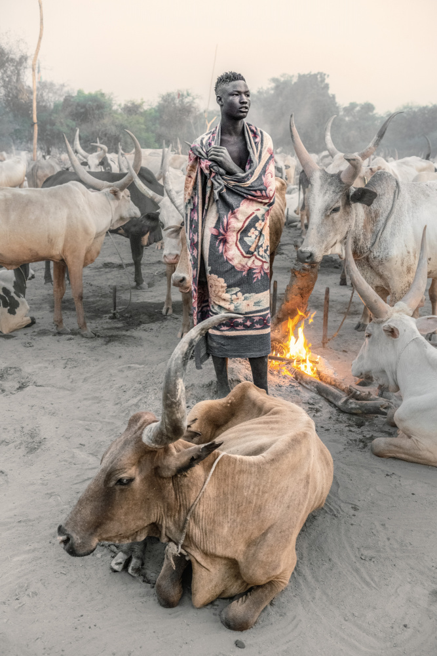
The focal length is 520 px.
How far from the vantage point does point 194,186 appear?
137 inches

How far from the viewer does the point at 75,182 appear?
6266 mm

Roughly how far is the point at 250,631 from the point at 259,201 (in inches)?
97.1

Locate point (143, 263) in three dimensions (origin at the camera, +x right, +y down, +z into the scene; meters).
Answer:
(-1.53, -1.32, 10.59)

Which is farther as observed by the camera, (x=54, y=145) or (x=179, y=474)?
(x=54, y=145)

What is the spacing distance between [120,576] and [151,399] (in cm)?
198

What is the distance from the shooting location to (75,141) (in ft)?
37.6

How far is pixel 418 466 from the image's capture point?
3.42 m

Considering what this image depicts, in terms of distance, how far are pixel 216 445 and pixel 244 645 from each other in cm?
94

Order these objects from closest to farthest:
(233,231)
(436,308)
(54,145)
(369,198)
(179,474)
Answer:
(179,474)
(233,231)
(369,198)
(436,308)
(54,145)

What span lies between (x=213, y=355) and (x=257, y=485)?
5.01 ft

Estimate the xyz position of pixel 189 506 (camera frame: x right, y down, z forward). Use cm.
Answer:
(-12, 75, 216)

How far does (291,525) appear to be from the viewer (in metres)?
2.27

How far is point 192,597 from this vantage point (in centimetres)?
230

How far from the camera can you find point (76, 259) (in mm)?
6012

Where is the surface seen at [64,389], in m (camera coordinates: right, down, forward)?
(-1.43, 0.57, 4.82)

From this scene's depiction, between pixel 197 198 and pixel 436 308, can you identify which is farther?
pixel 436 308

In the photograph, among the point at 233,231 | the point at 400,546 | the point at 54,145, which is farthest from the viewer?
the point at 54,145

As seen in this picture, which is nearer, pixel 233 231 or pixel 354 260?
pixel 233 231

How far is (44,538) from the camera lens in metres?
2.83

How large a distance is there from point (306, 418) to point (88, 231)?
4.20m

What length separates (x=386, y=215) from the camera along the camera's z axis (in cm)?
493

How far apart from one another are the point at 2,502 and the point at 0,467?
44 cm
